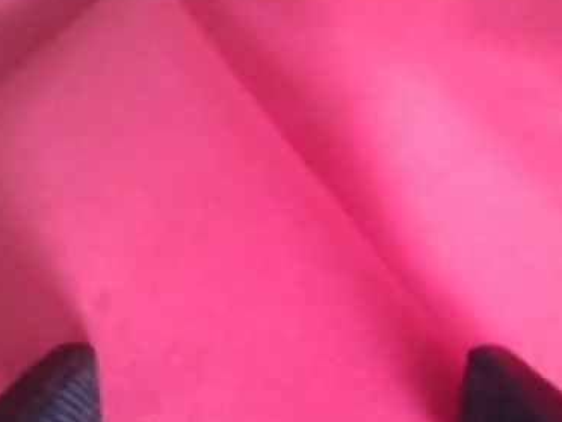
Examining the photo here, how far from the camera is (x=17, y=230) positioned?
0.445ft

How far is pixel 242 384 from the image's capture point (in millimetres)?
140

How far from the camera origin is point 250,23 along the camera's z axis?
5.31 inches

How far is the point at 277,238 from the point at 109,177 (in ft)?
0.107

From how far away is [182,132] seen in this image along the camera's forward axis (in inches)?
5.32

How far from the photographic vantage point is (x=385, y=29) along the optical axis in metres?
0.134

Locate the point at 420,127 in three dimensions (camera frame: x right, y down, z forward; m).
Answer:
(0.025, -0.015, 0.135)

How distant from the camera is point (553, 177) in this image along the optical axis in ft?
0.447

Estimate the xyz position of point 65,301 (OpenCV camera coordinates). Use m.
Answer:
(-0.040, 0.017, 0.137)

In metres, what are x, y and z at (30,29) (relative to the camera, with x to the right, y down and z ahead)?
(-0.045, -0.033, 0.135)

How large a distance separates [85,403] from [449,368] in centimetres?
6.7

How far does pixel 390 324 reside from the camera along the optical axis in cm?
13.9

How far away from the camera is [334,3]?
0.439ft

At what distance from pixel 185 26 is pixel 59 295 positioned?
54 millimetres

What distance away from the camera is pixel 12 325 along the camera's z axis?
0.137 m

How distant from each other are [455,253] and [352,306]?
0.021 metres
